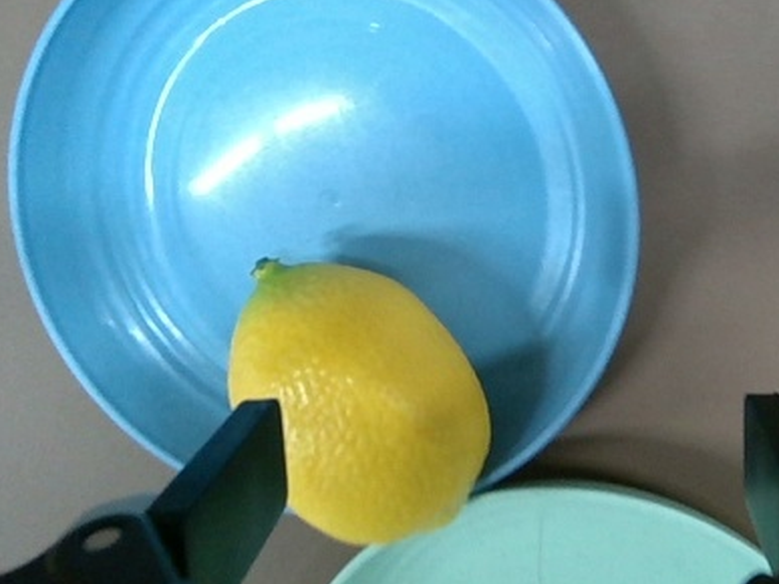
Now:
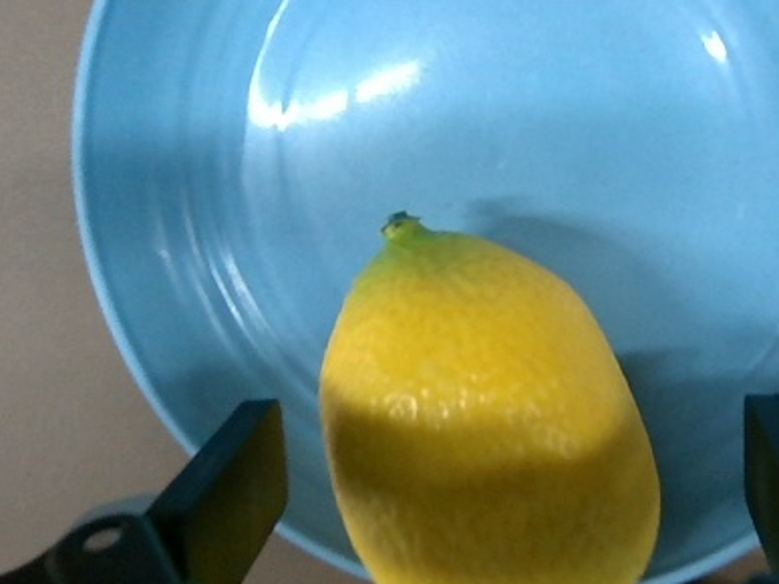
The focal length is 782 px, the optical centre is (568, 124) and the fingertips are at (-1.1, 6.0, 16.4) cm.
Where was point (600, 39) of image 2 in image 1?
[388, 102]
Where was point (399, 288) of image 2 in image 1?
[263, 313]
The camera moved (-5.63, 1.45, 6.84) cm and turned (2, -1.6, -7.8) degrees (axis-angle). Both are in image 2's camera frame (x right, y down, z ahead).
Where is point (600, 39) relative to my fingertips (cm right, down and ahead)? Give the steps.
In image 1: (388, 102)
Lens distortion: small
Without the rotation = (388, 102) rotated by (-2, 1.6, 7.8) degrees = (414, 107)
Shift in x = 414 - 600 = -186 px
Pixels from centre = 414 - 568 = -154 px
Depth = (focal length × move right - pixels from centre × move ahead) / shift = (782 × (-5.63) - (-154) × 6.84) / (-186) = (-4402.66 - (-1053.36)) / (-186) = -3349.3 / (-186) = 18.0 cm
Right of the camera = (x - centre x) × depth / focal length = (600 - 568) × 18.0 / 782 = 0.7 cm
Down from the camera = (y - centre y) × depth / focal length = (39 - 124) × 18.0 / 782 = -2.0 cm
Offset = (right, down, depth) - fingertips = (0.7, -2.0, 18.0) - (-1.1, 6.0, 16.4) = (1.8, -8.0, 1.6) cm
Between the fingers? no
